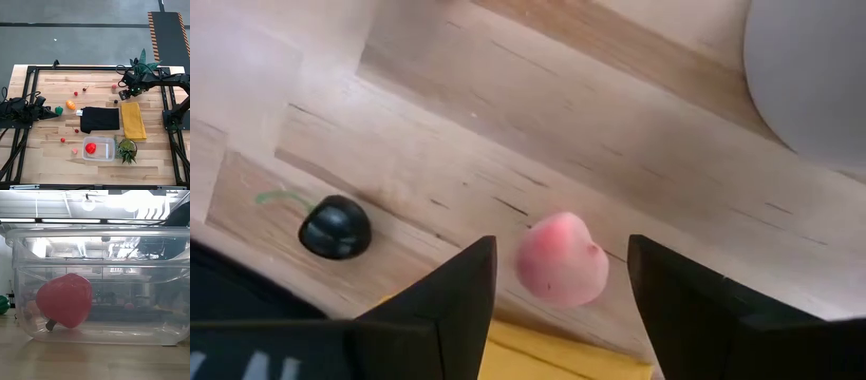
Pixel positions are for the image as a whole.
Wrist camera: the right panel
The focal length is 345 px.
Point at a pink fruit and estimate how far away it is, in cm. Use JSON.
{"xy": [561, 260], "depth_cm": 12.0}
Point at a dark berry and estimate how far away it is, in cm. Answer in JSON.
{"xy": [335, 228], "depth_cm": 12.8}
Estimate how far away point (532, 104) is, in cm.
13.1
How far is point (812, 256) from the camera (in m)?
0.131
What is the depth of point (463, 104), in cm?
13.3
